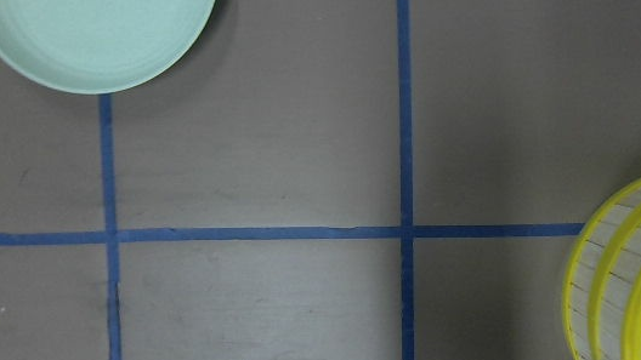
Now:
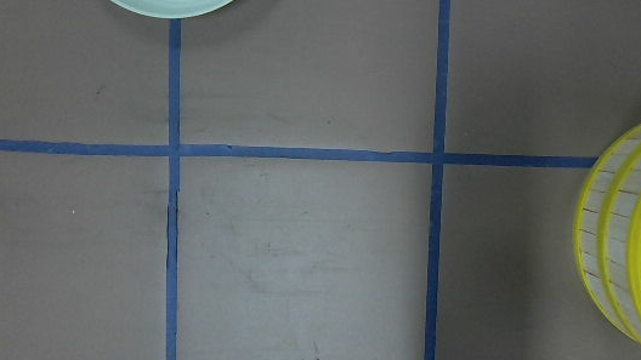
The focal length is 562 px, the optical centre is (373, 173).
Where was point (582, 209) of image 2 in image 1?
[569, 283]
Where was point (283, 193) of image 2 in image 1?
[235, 279]
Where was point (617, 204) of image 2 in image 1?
[608, 289]
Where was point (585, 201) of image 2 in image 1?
[573, 276]
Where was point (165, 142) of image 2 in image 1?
[101, 228]
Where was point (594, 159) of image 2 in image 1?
[580, 225]
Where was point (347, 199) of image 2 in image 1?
[308, 282]
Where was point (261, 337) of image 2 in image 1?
out of view
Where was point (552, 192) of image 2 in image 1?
[536, 263]
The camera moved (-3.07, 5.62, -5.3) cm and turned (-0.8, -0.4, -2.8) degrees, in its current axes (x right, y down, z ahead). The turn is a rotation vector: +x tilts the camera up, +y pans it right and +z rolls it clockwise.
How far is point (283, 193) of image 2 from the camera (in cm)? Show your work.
In image 1: (235, 279)
Lens distortion: small
Without the rotation = (235, 279) rotated by (0.8, 0.4, 2.8) degrees = (235, 264)
Shift in y = 264 - 193 = 71 px
Pixels from centre = 264 - 173 = 91 px
Depth = (focal length * move down - pixels from centre * move ahead) / shift = (562 * 5.62 - 91 * (-5.3)) / 71 = (3158.44 - (-482.3)) / 71 = 3640.74 / 71 = 51.3 cm
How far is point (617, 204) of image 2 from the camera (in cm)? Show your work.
In image 1: (608, 289)
Lens distortion: small
Without the rotation = (608, 289) rotated by (0.8, 0.4, 2.8) degrees = (606, 293)
Shift in y = 293 - 204 = 89 px
Pixels from centre = 293 - 173 = 120 px
Depth = (focal length * move down - pixels from centre * move ahead) / shift = (562 * 5.62 - 120 * (-5.3)) / 89 = (3158.44 - (-636)) / 89 = 3794.44 / 89 = 42.6 cm
